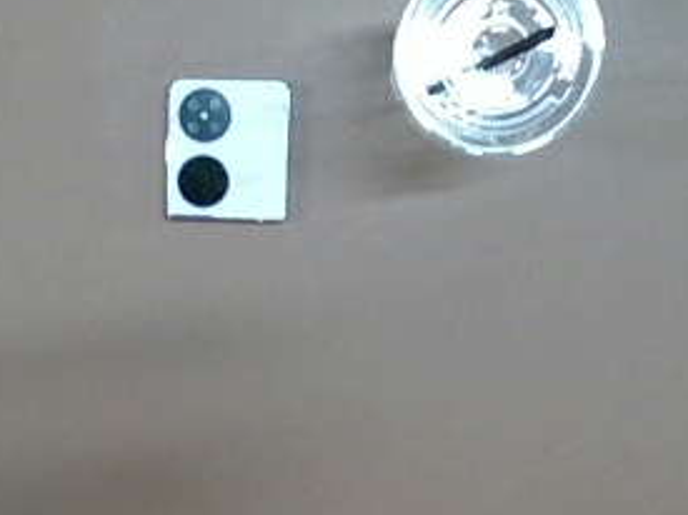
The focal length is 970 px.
How far away from the viewer does the surface at column 389, row 86 sit? -> 61.2cm
How far away from the viewer does the surface at column 253, row 348 sit? -> 62.1cm
How far away from the viewer does the surface at column 431, row 233 sit? -> 62.2cm
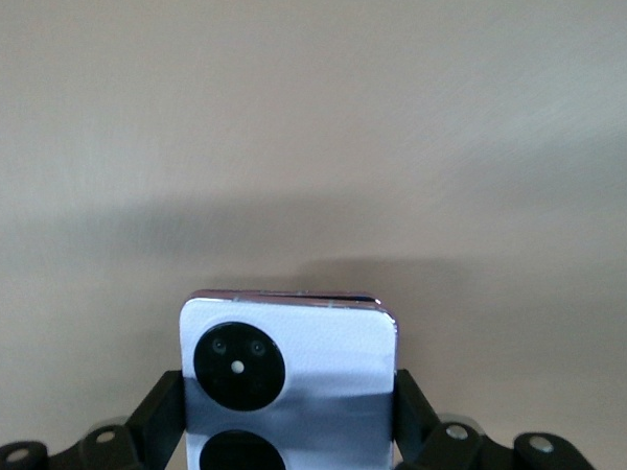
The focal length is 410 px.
How far away from the viewer does the surface at column 152, row 425 sit? -> 12.0cm
How far away from the viewer does the surface at column 125, row 353 sit? -> 22.7cm
How far away from the viewer does the surface at column 445, row 426 sit? -> 10.9cm
